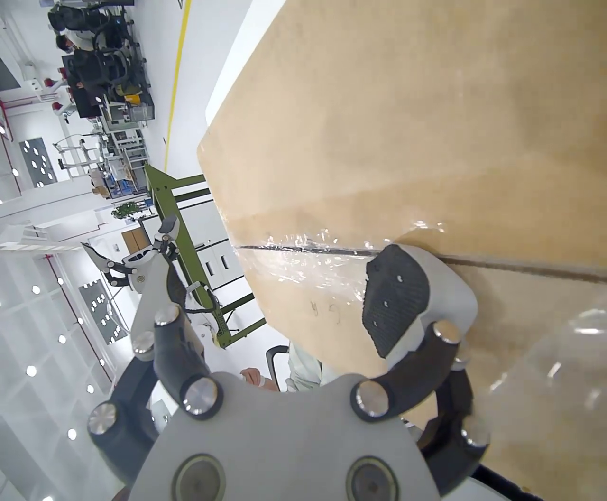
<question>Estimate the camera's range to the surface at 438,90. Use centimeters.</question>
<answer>6.6</answer>
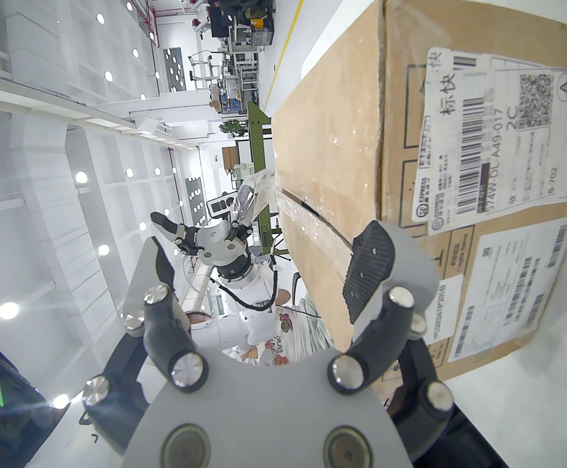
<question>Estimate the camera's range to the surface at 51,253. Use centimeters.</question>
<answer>348.4</answer>
